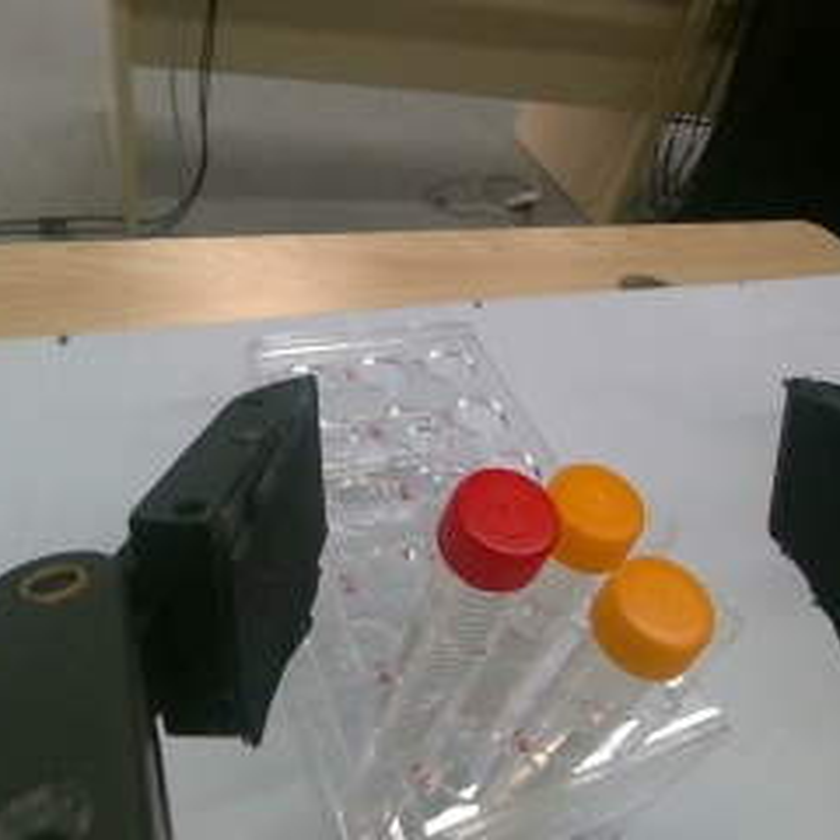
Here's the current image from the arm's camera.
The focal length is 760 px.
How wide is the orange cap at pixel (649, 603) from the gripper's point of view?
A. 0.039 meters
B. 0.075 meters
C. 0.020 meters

C.

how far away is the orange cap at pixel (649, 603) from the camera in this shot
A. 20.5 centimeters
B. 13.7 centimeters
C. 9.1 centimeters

B.

